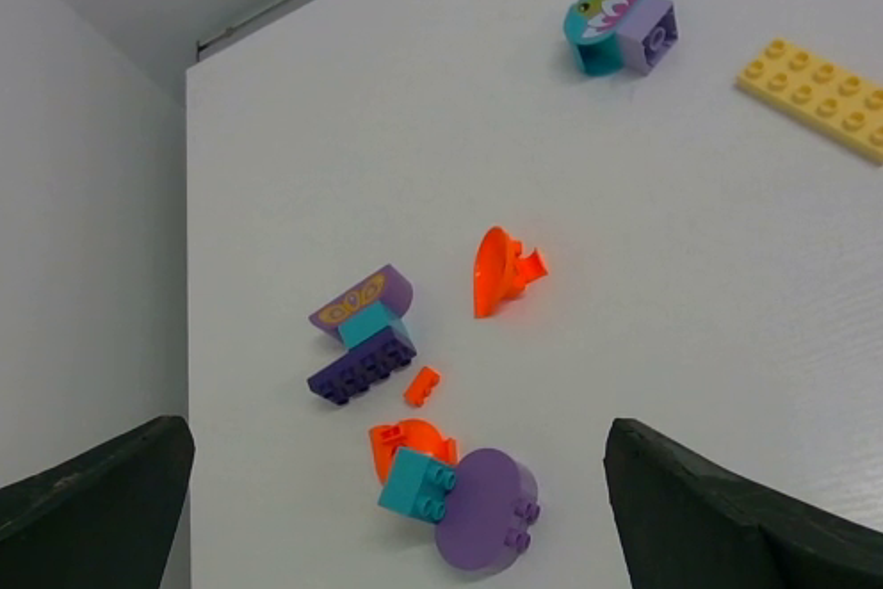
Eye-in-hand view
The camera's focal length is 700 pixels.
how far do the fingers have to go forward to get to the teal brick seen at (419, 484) 9 centimeters
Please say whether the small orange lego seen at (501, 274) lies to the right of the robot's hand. yes
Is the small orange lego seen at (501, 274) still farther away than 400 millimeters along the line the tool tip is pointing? no
